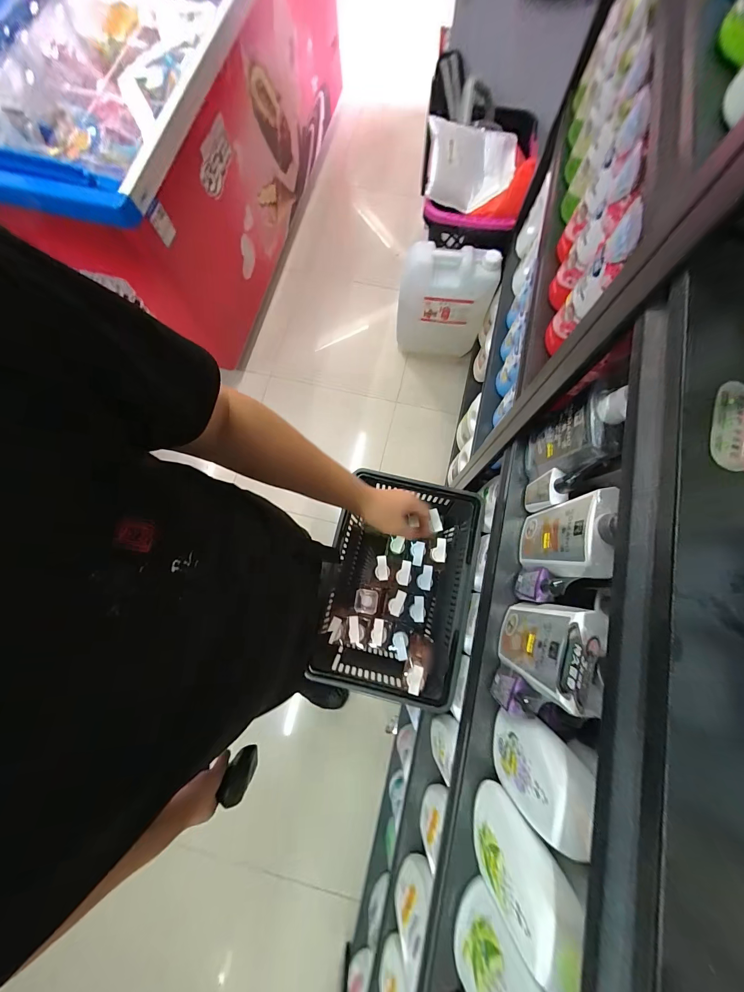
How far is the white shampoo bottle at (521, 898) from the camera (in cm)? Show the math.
Endpoints: (479, 787), (580, 991)
Real size ≈ 25.5 cm
Apparent size = √((580 − 479)² + (991 − 787)²) = 228 px
Focal length ≈ 350 px
Depth = focal length × real size / apparent size = 350 × 25.5 / 228 = 39.1 cm
